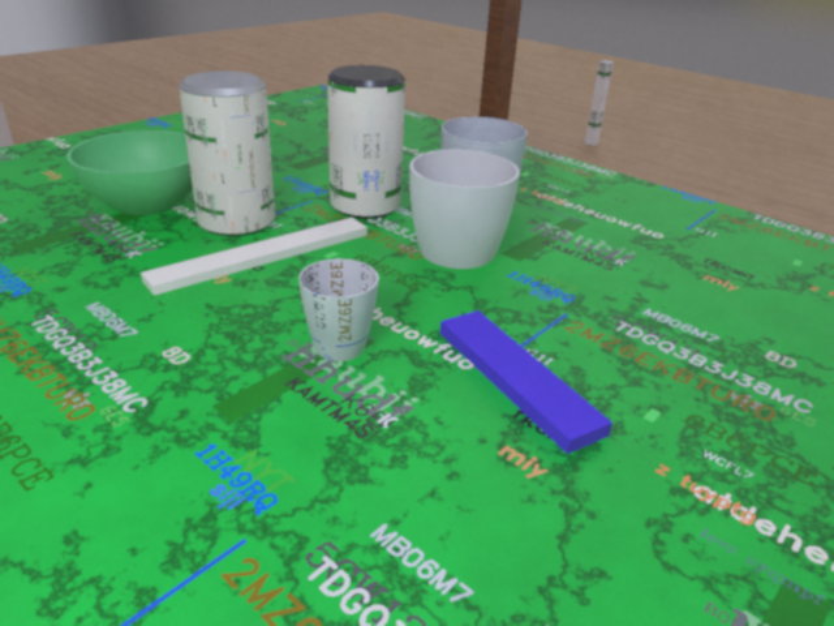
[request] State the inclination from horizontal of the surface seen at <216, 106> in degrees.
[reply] 90 degrees
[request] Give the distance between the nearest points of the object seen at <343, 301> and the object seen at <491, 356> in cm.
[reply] 5 centimetres
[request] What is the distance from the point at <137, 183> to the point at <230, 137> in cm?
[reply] 10 centimetres
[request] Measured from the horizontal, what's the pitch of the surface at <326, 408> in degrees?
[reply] 0 degrees
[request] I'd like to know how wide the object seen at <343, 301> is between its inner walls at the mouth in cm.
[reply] 5 centimetres
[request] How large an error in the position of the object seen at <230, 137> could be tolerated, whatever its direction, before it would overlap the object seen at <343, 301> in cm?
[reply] 16 centimetres
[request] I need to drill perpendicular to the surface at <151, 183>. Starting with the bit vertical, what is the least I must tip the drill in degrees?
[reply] 76 degrees
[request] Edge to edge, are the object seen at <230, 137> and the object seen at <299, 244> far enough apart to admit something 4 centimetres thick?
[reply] no
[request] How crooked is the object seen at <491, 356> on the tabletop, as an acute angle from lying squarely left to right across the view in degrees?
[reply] 60 degrees
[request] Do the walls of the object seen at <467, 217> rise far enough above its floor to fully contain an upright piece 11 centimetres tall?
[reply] no
